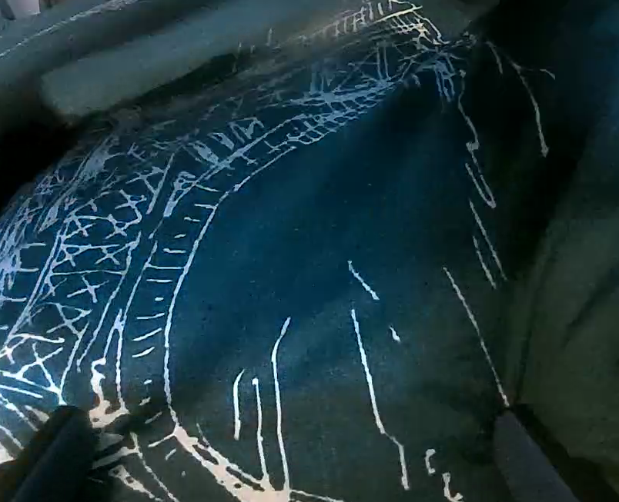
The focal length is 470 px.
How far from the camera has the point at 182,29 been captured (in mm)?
366

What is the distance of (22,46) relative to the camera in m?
0.637

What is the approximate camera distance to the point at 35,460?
0.229 feet

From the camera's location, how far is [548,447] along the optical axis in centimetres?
6.1

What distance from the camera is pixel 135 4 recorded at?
558 mm

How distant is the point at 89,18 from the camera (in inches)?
23.48

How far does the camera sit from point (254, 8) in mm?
342

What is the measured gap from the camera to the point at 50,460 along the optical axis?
7.2 cm
